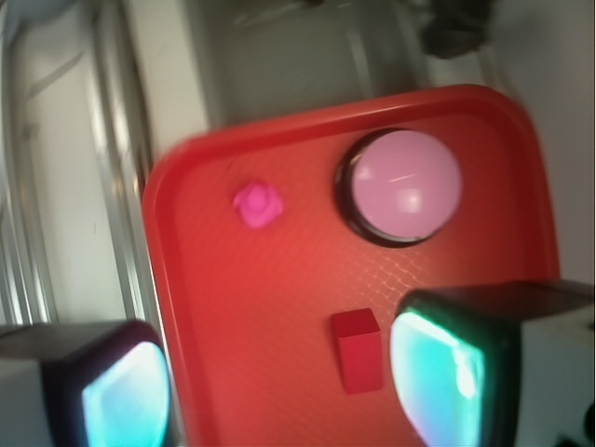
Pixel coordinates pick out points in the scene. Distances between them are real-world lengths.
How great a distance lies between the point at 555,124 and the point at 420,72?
0.330 ft

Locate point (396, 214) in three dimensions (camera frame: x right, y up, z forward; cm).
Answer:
(7.0, 0.8, 19.0)

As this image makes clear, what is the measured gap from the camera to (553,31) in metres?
0.172

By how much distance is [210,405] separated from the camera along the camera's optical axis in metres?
0.234

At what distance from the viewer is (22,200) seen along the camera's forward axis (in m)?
0.245

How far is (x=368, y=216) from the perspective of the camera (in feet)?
0.630

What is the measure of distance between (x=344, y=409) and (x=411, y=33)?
0.293 meters

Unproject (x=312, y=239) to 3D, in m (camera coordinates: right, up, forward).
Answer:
(0.022, -0.009, 0.227)

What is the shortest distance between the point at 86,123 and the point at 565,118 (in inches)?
13.83

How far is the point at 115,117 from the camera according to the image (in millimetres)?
232

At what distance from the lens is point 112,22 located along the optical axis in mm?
234

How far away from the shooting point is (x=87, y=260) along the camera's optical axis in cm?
24.2

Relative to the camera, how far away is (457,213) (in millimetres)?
221

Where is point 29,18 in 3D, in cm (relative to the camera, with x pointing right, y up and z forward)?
(-22.7, 18.7, 23.8)

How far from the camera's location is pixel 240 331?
231mm

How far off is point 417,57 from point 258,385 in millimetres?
279

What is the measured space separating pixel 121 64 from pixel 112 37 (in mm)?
27

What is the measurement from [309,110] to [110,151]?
0.157m
